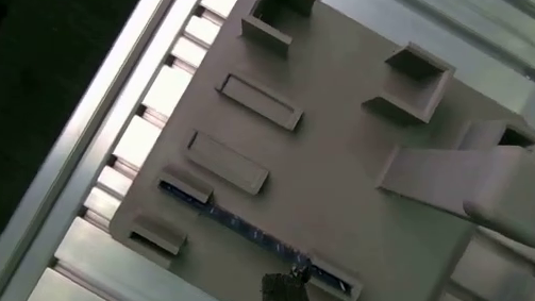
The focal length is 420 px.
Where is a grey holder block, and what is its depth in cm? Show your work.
Location: (500, 188)
Endpoints: (465, 218), (493, 148)
Size in pixels = sqrt((493 - 465)^2 + (218 - 148)^2) = 75 px
True size ≈ 2.8 cm
Depth = focal length * true size / size in pixels = 420 * 2.8 / 75 = 15.7 cm
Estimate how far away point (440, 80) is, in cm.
24.8
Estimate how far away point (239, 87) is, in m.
0.274
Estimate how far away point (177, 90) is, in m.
0.288
